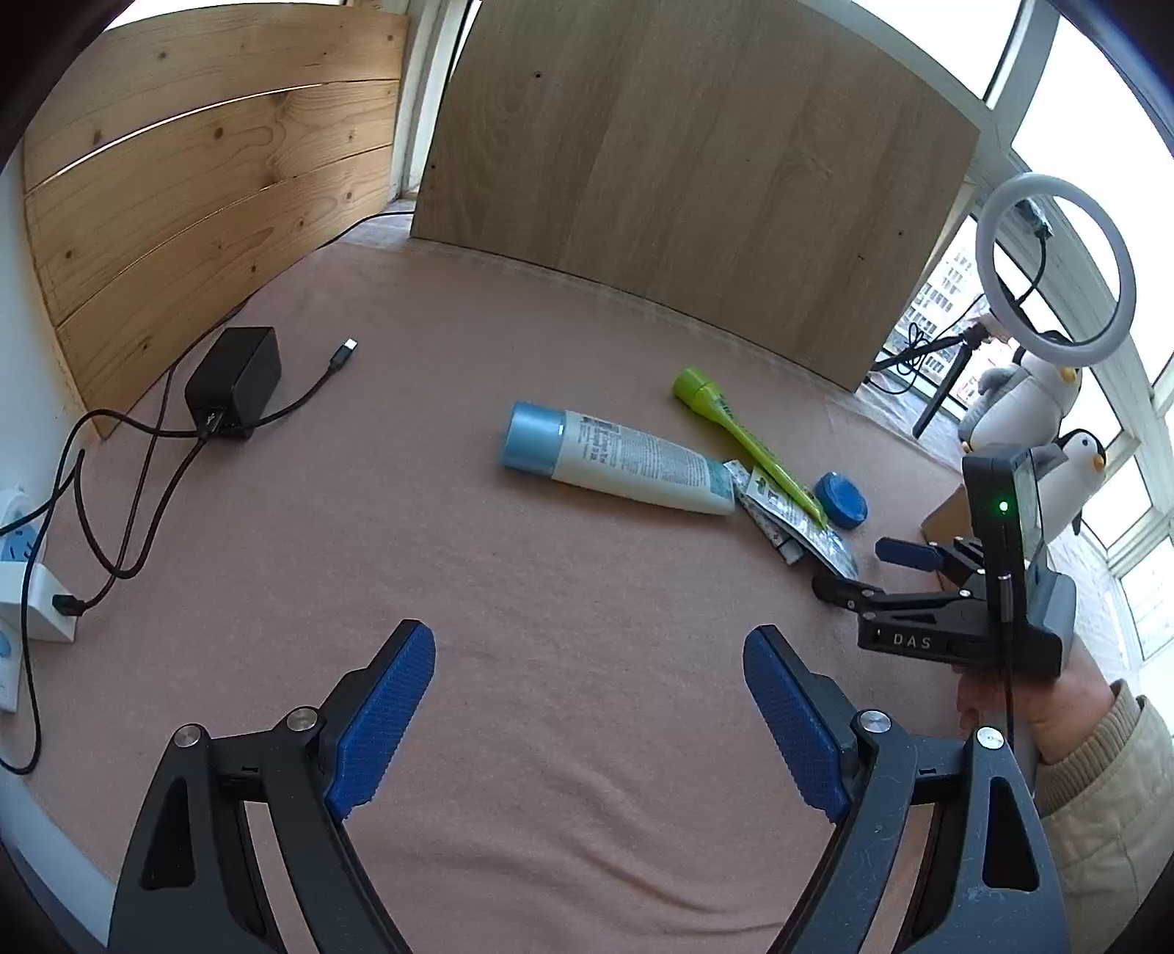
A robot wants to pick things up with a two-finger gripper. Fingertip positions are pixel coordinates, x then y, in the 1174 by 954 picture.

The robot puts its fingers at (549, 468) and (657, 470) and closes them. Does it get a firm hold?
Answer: No

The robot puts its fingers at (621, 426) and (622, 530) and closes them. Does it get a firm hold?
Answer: Yes

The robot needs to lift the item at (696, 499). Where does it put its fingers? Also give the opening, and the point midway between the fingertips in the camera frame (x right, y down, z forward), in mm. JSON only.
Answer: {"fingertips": [[655, 433], [669, 542]], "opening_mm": 85, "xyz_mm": [43, -11, 269]}

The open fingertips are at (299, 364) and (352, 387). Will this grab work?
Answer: No

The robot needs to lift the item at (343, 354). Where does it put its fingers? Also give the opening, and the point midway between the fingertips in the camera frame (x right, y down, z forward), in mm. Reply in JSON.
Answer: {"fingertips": [[323, 357], [360, 366]], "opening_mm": 31, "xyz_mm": [-167, -93, 260]}

